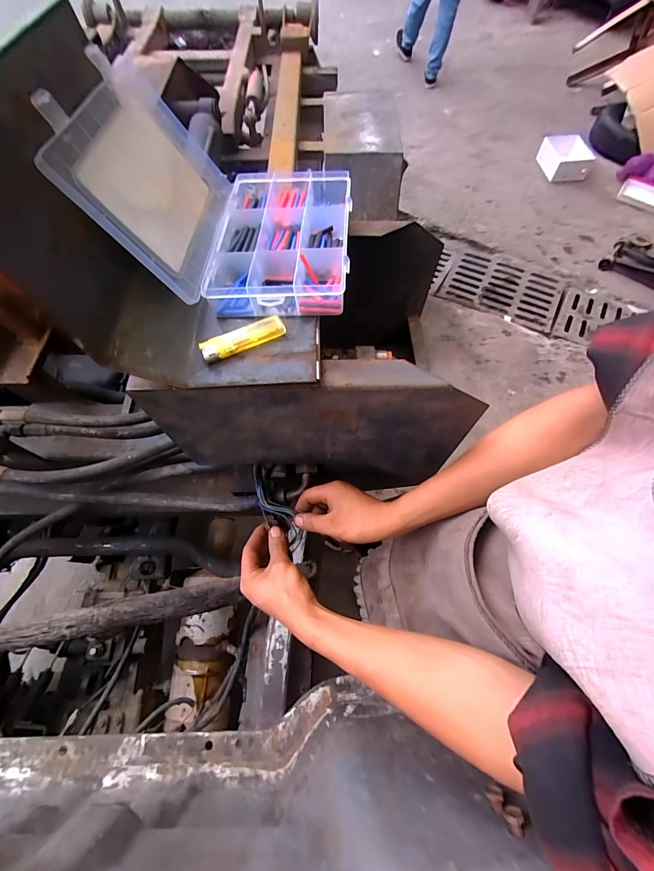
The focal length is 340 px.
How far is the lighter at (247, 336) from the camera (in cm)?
31.4
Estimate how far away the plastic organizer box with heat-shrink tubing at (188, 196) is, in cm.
31.0
